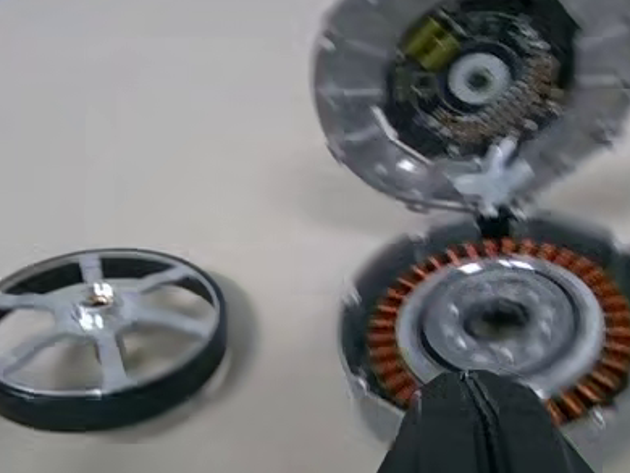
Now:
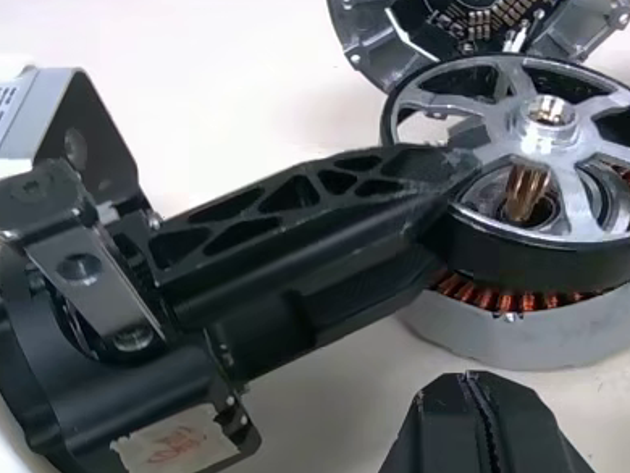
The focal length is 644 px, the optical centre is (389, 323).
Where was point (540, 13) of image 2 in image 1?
[530, 125]
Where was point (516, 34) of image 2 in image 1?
[504, 141]
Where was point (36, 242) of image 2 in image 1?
moved
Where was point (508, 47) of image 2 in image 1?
[495, 152]
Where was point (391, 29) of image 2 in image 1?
[378, 127]
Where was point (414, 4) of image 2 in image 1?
[402, 105]
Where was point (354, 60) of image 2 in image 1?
[337, 153]
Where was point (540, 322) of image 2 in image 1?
hidden
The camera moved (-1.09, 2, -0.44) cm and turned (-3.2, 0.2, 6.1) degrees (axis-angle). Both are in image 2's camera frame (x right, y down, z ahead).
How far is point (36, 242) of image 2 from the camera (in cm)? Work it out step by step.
Same point in image 1: it moved, so can't triangulate
Depth by eye ≈ 9.2 cm
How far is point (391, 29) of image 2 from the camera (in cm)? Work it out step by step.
Same point in image 1: (378, 127)
Lens distortion: small
Without the rotation = (378, 127) rotated by (3.2, -0.2, -6.1) degrees = (352, 89)
Shift in y = 89 − 29 = 60 px
Pixels from centre = 89 − 323 = -234 px
Depth = (focal length × move down − pixels from centre × move ahead) / shift = (644 × 2 − (-234) × (-0.44)) / 60 = (1288 − 102.96) / 60 = 1185.04 / 60 = 19.8 cm
